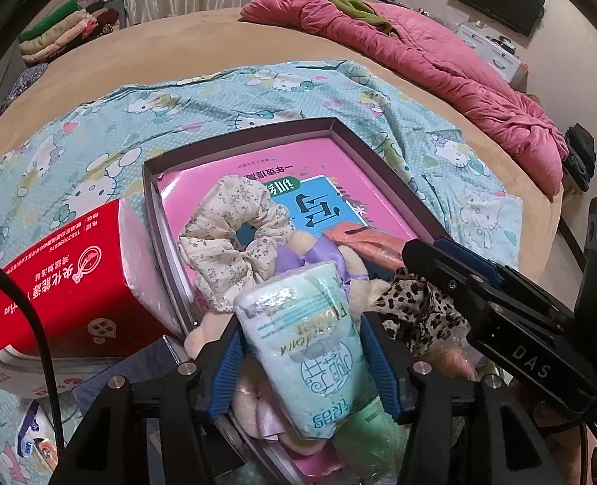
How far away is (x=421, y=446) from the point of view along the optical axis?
4.0 centimetres

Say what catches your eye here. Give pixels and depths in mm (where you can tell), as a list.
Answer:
- mint tissue pack (305, 336): 96 mm
- pink quilt (433, 60): 503 mm
- red tissue box (62, 287)
- tan bed (210, 36)
- pink book (342, 162): 276 mm
- dark purple box (243, 138): 244 mm

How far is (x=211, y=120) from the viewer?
0.300 meters

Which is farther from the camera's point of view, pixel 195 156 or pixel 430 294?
pixel 195 156

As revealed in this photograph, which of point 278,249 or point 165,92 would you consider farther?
point 165,92

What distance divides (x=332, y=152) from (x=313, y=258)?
0.184m

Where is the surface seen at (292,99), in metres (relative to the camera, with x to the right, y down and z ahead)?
(-0.010, -0.225, 0.354)

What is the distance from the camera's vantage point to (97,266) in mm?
89

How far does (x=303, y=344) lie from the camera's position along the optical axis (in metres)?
0.095

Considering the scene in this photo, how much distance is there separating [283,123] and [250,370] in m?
0.241

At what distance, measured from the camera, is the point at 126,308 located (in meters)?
0.092

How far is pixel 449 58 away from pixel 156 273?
0.870m

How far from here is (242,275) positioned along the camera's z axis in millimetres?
143

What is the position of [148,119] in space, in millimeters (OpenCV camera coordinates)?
(-218, -181, 289)

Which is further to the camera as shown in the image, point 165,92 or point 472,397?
point 165,92

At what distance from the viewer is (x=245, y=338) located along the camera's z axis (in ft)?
0.338

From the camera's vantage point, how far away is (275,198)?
23.1 centimetres

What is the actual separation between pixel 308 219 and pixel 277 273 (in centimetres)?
9.7
